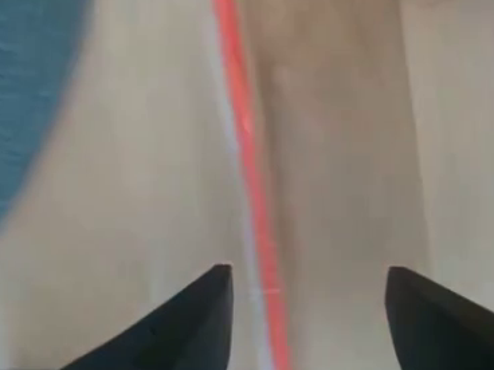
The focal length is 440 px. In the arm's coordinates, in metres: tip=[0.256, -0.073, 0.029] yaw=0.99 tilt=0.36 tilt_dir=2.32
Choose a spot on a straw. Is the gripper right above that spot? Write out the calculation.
Straw: at (250, 209)
Going straight down, the gripper lands at: (275, 264)
Error right in the picture ≈ -0.010 m
Error up in the picture ≈ 0.022 m
Picture right, in the arm's axes = (cos(yaw), sin(yaw)) = (cos(0.99), sin(0.99)) = (0.549, 0.836)
Picture up, in the arm's axes = (-sin(yaw), cos(yaw)) = (-0.836, 0.549)
Move = error right · picture right + error up · picture up = -0.010 · (0.549, 0.836) + 0.022 · (-0.836, 0.549) = (-0.024, 0.004) m
Goal = tip + move = (0.256, -0.073) + (-0.024, 0.004) = (0.232, -0.069) m
Length of the move = √((-0.024)² + 0.004²) = 0.024 m
Lined up (within 0.02 m)? 0.024 ≥ 0.02, so no
